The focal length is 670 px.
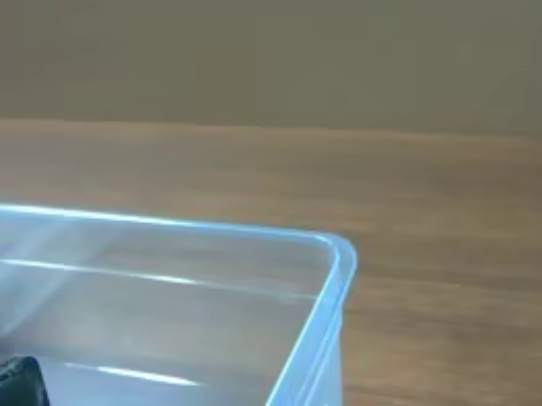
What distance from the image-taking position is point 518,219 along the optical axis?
1.545 ft

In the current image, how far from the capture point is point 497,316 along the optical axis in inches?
15.11

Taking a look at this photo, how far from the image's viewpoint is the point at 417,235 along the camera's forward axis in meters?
0.471

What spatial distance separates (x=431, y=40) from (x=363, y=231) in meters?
0.203

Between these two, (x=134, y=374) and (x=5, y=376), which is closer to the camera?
(x=5, y=376)

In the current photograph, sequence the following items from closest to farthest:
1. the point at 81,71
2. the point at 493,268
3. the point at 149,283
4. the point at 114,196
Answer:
the point at 149,283
the point at 493,268
the point at 114,196
the point at 81,71

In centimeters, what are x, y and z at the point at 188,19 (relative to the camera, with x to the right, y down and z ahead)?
(-7.6, -17.5, 64.5)

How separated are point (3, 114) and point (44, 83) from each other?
7.2cm

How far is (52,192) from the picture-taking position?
0.607 m

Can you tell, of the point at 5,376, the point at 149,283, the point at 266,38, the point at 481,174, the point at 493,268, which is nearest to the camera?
the point at 5,376

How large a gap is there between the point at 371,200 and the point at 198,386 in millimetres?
211

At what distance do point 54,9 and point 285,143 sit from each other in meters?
0.267

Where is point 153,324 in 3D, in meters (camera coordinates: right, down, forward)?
(-0.058, 0.062, 0.369)

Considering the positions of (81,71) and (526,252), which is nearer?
(526,252)

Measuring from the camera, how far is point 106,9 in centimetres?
66.9

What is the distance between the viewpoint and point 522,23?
540 mm

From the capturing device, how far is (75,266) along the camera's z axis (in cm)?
36.2

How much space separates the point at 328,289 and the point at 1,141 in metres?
0.552

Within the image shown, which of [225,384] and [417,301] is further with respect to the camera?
[417,301]

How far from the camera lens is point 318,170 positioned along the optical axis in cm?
57.9

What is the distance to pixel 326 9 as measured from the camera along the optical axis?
23.37 inches

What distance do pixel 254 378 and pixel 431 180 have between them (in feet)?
0.805

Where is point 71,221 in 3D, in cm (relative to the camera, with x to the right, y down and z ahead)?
(-9.4, 0.8, 34.5)
